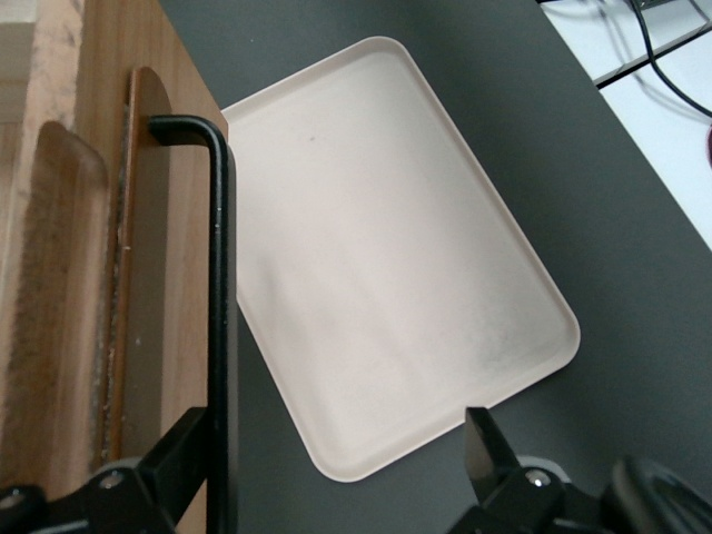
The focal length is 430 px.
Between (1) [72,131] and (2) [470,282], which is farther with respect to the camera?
(2) [470,282]

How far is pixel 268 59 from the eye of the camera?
45.9 centimetres

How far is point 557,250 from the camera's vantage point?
408mm

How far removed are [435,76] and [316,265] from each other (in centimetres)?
23.5

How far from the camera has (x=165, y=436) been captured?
0.120 m

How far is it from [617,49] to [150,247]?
0.512 meters

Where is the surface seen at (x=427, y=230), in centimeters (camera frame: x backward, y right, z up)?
(-41.6, 6.5, 3.6)

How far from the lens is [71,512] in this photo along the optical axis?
9.5 centimetres

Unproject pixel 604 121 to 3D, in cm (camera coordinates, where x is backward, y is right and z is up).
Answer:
(-43.1, 24.7, 14.8)

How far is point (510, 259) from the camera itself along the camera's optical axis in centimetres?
40.8

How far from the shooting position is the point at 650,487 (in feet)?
0.294

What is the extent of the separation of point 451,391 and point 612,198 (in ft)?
0.804

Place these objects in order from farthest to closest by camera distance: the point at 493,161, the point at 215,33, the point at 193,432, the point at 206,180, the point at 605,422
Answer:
the point at 215,33
the point at 493,161
the point at 605,422
the point at 206,180
the point at 193,432

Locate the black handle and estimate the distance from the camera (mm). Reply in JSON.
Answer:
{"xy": [219, 300], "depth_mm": 143}

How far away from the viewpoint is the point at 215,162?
0.516 ft

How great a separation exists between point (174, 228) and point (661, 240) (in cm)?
43.0

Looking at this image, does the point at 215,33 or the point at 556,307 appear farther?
the point at 215,33

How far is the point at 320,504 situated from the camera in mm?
375
